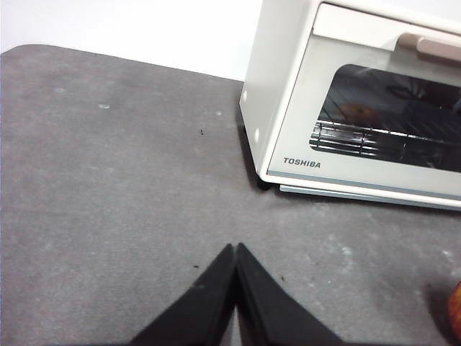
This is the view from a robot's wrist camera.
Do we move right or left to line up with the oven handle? The oven handle lies to the gripper's right.
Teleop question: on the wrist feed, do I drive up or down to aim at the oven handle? As shown by the wrist cam, the gripper reaches the oven handle in aim by moving up.
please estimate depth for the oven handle The distance between the lens and the oven handle is 10.0 inches.
